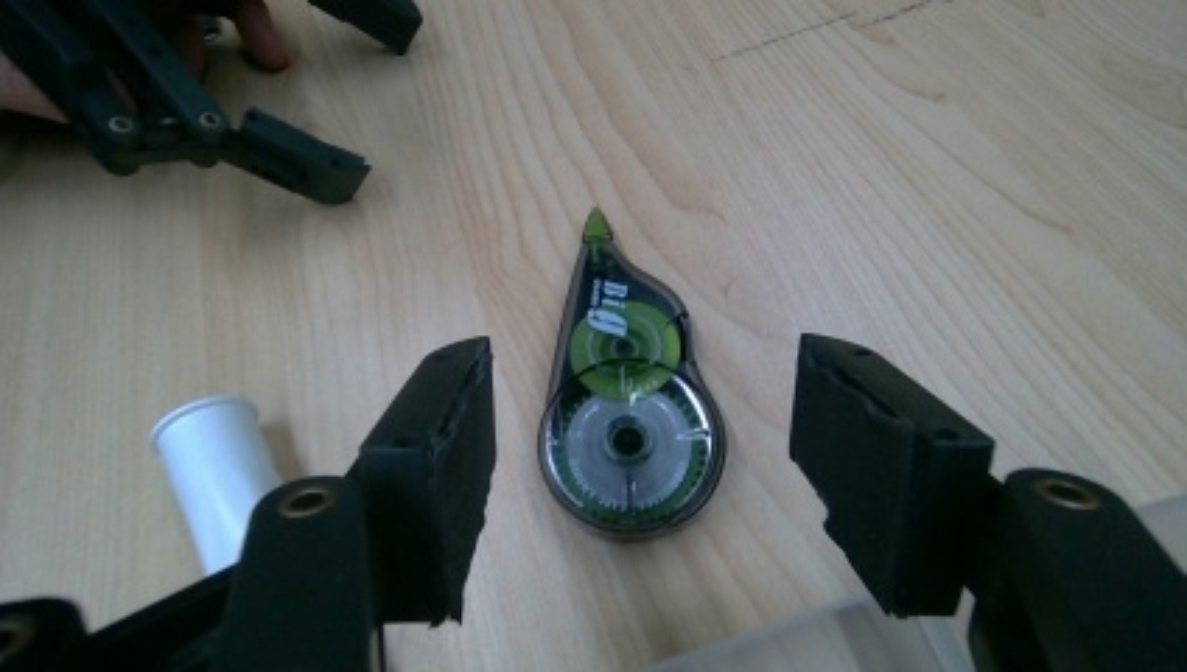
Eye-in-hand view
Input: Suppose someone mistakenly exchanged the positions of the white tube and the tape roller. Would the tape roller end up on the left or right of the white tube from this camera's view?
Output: Left
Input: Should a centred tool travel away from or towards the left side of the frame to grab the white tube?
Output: Towards
